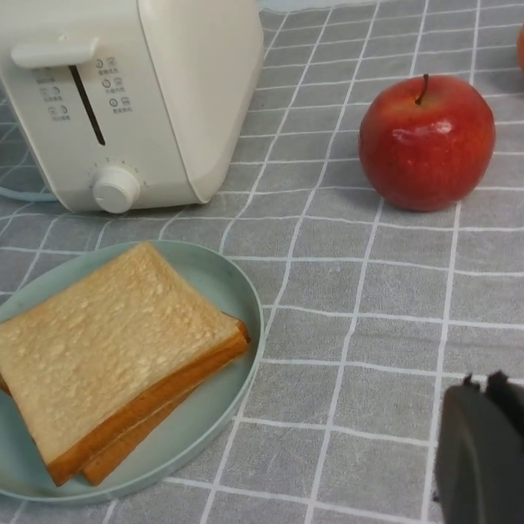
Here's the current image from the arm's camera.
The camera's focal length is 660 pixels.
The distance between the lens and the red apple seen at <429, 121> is 15.0 inches.
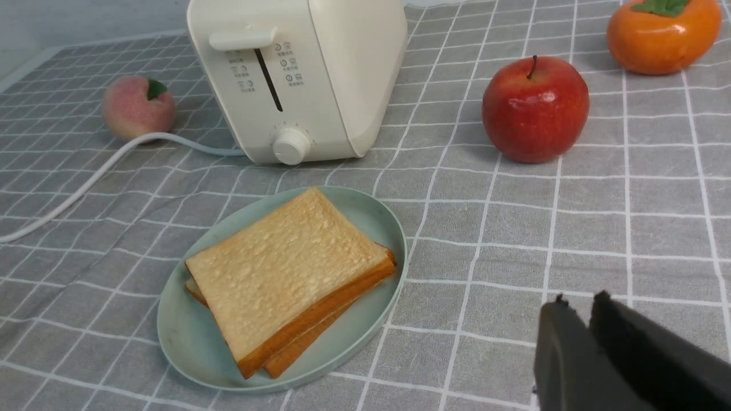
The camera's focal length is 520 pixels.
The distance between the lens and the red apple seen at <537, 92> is 14.9 inches.
